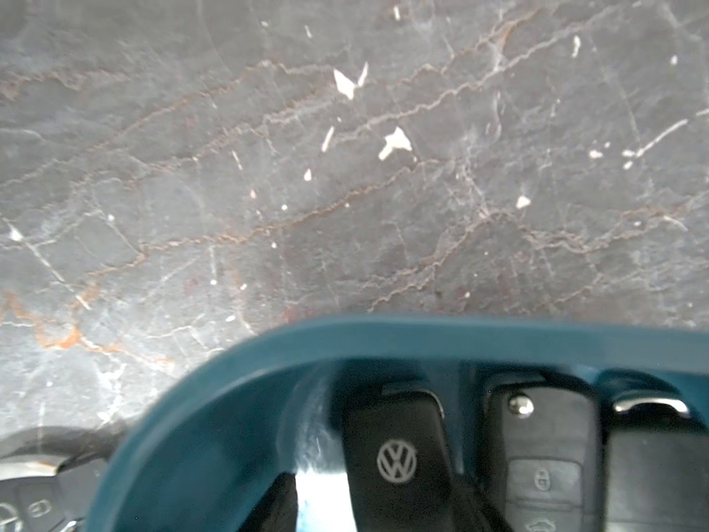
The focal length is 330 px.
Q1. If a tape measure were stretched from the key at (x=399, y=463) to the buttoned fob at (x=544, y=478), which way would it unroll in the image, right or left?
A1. Right.

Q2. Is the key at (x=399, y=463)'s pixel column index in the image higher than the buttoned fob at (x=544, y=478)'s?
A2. No.

